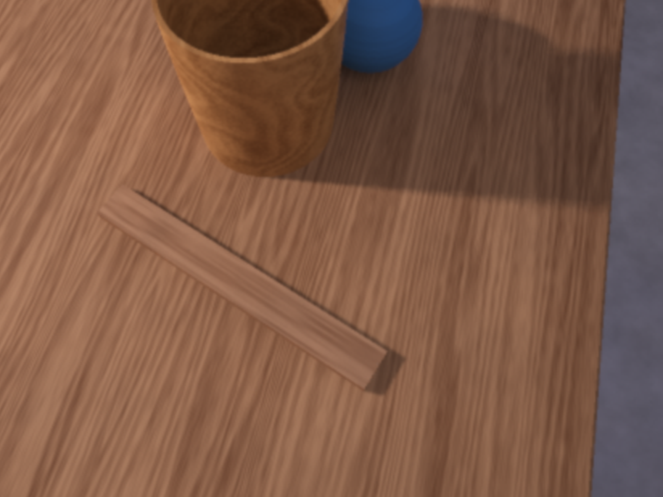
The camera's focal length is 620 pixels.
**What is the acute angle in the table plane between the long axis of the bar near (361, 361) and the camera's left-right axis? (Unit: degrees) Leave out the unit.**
32

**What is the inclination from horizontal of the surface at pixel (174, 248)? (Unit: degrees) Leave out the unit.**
0

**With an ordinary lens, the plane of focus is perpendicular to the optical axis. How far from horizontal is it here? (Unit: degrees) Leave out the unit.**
23

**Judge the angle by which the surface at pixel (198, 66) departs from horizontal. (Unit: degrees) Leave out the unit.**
88

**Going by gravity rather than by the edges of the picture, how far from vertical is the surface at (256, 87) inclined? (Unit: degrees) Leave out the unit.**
2

